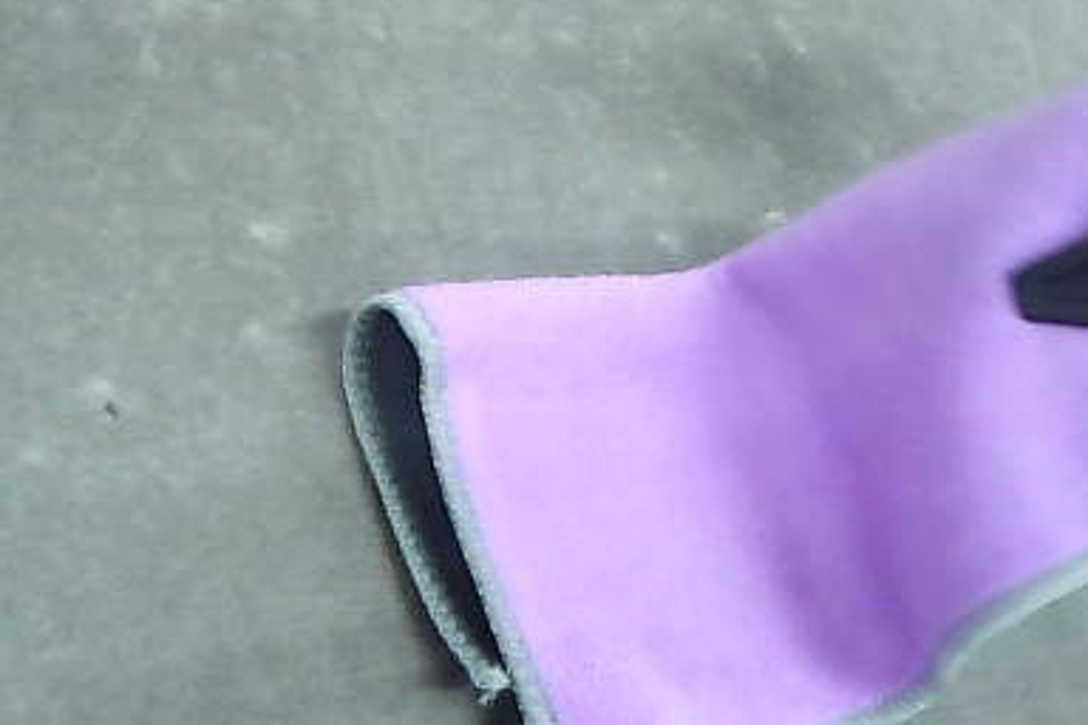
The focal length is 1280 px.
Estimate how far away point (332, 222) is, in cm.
33.9
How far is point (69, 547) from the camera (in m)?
0.268
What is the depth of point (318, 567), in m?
0.288
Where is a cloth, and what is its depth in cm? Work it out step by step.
Pixel: (715, 508)
Edges: (737, 253), (909, 712)
Size in pixels = sqrt((909 - 737)^2 + (712 - 253)^2) = 490 px
Actual size: about 12.7 cm
Depth = focal length * actual size / size in pixels = 1280 * 12.7 / 490 = 33.2 cm
